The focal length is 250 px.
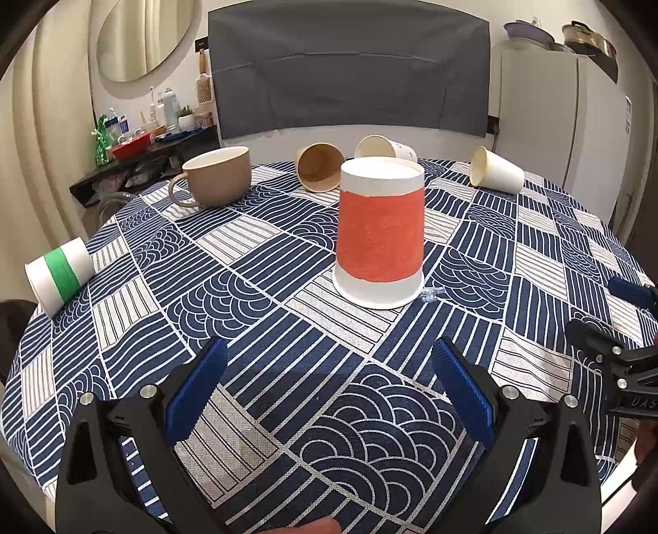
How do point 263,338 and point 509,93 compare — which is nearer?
point 263,338

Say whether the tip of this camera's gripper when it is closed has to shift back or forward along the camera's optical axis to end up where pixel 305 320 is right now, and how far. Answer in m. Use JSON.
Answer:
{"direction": "forward", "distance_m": 0.040}

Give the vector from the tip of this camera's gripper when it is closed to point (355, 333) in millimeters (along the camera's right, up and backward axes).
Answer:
(18, -8, -31)

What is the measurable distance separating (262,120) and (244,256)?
2.805 feet

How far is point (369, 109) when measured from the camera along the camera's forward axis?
828mm

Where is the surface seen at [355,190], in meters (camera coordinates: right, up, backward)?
(0.015, 0.044, -0.140)

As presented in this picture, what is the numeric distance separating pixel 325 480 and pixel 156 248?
282 millimetres

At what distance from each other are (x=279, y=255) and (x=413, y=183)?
0.139 m

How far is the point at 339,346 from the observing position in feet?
0.507

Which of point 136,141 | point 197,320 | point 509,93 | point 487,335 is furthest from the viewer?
point 509,93

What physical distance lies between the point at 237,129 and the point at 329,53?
1.546ft

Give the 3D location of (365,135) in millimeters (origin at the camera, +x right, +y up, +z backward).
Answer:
(148, 524, -900)

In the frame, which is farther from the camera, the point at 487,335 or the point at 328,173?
the point at 328,173

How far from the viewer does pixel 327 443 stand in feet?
0.348

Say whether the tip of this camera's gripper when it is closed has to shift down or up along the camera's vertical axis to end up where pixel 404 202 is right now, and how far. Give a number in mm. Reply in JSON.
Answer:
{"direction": "up", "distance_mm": 72}

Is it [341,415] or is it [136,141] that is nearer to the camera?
[341,415]

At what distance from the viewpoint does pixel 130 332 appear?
0.516ft

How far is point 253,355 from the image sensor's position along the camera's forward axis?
0.149 m

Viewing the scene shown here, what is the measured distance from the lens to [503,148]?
2.790ft

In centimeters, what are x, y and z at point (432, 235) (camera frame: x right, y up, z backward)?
(11.0, 3.4, -24.9)

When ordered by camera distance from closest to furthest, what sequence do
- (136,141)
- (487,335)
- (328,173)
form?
(487,335), (328,173), (136,141)

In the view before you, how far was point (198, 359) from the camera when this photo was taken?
84 millimetres

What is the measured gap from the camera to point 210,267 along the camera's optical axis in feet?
0.723

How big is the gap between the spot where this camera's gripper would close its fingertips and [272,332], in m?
0.050

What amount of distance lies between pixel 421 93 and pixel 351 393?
1064 mm

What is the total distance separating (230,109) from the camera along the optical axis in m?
0.807

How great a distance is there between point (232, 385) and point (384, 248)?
0.406 ft
